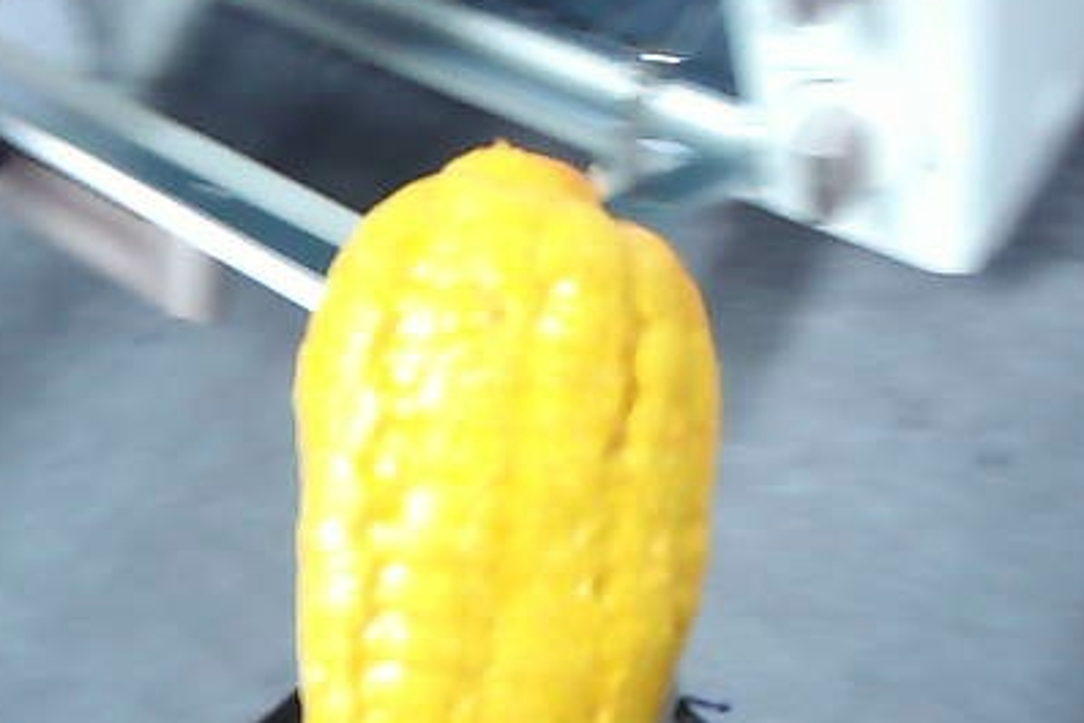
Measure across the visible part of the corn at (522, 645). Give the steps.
Real size ≈ 3.3 cm
Endpoints: (296, 638), (681, 651)
Size in pixels = √((681 − 296)² + (651 − 638)²) = 385 px
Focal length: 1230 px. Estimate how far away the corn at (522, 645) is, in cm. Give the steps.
Depth = focal length × real size / size in pixels = 1230 × 3.3 / 385 = 10.5 cm
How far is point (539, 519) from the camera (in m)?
0.098
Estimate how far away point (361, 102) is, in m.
0.488
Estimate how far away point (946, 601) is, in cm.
34.8
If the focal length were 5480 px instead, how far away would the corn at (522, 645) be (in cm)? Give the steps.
Depth = focal length × real size / size in pixels = 5480 × 3.3 / 385 = 47.0 cm
